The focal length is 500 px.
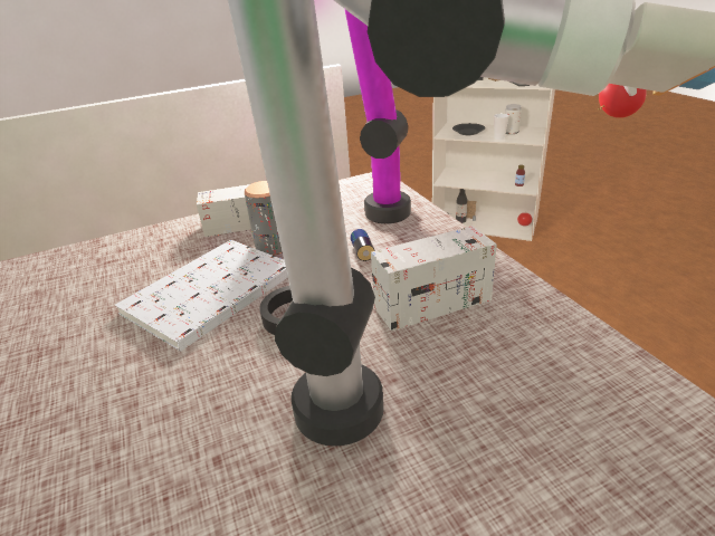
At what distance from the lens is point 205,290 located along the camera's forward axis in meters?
0.806

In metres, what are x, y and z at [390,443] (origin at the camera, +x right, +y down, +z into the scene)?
(0.036, 0.194, 0.557)

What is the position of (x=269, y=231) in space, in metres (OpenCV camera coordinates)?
(-0.155, -0.064, 0.890)

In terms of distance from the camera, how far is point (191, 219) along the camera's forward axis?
107.2cm

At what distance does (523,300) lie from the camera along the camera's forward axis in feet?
2.480

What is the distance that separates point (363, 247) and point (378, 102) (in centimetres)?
25.8

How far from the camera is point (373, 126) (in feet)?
2.948

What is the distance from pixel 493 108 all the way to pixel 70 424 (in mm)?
2552

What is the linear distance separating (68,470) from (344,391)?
1.043 ft

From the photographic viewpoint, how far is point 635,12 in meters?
0.296

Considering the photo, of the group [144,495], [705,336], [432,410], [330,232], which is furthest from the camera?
[705,336]

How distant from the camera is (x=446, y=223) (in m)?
0.977

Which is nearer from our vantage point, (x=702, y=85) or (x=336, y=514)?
(x=702, y=85)

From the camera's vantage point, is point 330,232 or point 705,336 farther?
point 705,336

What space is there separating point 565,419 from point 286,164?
0.419m

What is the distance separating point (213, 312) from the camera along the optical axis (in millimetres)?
757

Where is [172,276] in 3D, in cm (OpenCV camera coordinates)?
(-31.2, 1.4, 85.0)

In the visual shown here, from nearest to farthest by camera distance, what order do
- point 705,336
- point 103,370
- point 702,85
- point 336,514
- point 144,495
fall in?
1. point 702,85
2. point 336,514
3. point 144,495
4. point 103,370
5. point 705,336

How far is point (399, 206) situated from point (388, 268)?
0.330 metres

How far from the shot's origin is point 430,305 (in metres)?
0.720

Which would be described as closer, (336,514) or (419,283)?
(336,514)

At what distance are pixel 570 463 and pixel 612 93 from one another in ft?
1.802

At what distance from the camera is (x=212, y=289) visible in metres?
0.808
